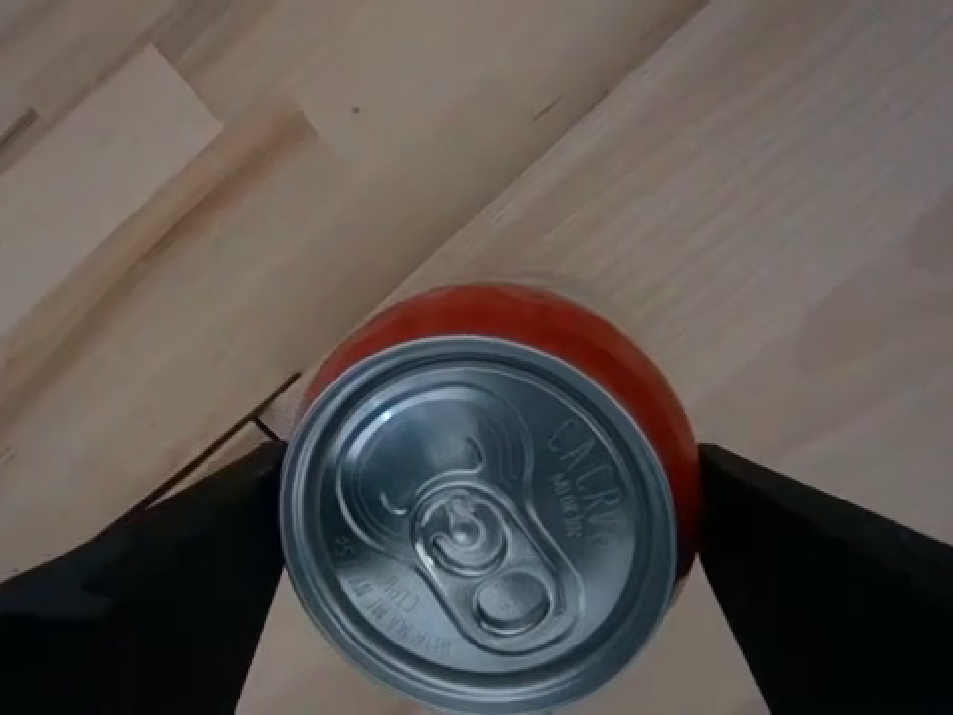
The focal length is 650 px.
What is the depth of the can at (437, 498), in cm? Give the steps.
Real size ~ 5.9 cm
Opposite edges: (282, 498), (697, 498)
Apparent size = 697 - 282 = 415 px
Depth = focal length * real size / apparent size = 650 * 5.9 / 415 = 9.2 cm
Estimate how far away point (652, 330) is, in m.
0.208
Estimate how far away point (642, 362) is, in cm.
9.3
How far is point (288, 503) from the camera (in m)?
0.092
